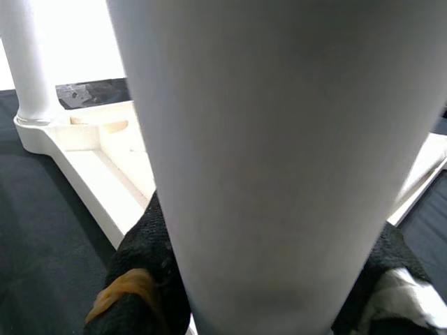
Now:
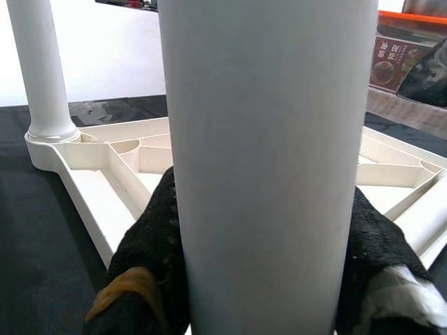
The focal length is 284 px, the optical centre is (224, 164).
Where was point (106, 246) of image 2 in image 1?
[107, 220]
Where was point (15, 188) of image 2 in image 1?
[9, 171]
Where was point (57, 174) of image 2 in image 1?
[50, 156]
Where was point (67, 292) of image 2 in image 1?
[74, 260]
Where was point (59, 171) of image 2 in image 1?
[51, 153]
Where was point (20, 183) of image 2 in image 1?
[14, 167]
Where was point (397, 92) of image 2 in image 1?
hidden
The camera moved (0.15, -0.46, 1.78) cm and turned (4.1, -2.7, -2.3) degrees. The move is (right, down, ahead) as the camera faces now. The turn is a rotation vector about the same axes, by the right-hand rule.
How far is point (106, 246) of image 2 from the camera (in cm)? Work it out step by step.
Match in image 1: (107, 220)
Lens distortion: small
With the camera's turn undone = (107, 220) rotated by (-4.1, 2.7, 2.3) degrees = (118, 236)
Parallax in x = 118 - 106 = 12 px
Pixels from centre = 118 - 224 = -106 px
Depth = (focal length * move right - pixels from centre * move ahead) / parallax = (284 * 0.15 - (-106) * 1.78) / 12 = (42.6 - (-188.68)) / 12 = 231.28 / 12 = 19.3 cm
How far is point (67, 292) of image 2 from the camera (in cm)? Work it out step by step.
Match in image 1: (74, 260)
Lens distortion: small
With the camera's turn undone = (74, 260) rotated by (-4.1, 2.7, 2.3) degrees = (83, 275)
Parallax in y = 275 - 292 = -17 px
Pixels from centre = 275 - 164 = 111 px
Depth = (focal length * move down - pixels from centre * move ahead) / parallax = (284 * (-0.46) - 111 * 1.78) / (-17) = (-130.64 - 197.58) / (-17) = -328.22 / (-17) = 19.3 cm
